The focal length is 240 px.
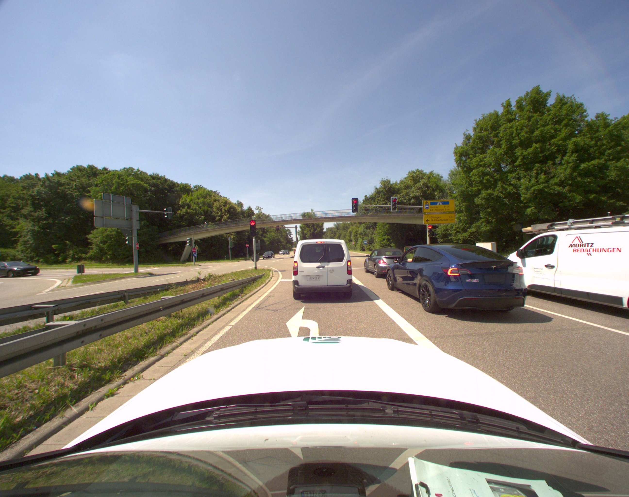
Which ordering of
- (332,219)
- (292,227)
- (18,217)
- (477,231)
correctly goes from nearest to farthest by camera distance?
(477,231) → (332,219) → (292,227) → (18,217)

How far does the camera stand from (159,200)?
5055cm

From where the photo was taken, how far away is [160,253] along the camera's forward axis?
4651 cm

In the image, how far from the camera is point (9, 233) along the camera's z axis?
50454 millimetres

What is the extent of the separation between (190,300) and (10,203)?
8253 cm

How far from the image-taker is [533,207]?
59.8 ft

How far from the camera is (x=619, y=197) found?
59.5ft

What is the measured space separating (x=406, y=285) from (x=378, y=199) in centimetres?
3355

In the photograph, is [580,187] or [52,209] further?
[52,209]

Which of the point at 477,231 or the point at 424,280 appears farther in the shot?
the point at 477,231

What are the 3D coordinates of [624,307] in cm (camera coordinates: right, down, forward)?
(620, 121, 478)

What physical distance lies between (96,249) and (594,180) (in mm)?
66201

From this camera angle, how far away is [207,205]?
192 feet

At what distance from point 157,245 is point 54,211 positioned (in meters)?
17.5

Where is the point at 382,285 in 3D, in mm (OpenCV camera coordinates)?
(2494, 1494, 9178)

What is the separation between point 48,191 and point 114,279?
4817 centimetres

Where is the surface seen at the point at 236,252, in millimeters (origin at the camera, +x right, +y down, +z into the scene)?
(-25312, 1467, 72236)

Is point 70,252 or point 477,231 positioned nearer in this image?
point 477,231

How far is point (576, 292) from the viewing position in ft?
18.3

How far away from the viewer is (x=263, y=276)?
1201 cm

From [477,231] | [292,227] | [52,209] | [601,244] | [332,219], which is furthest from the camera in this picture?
[52,209]

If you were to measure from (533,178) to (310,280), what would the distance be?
19.9 metres

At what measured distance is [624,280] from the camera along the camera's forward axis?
473cm
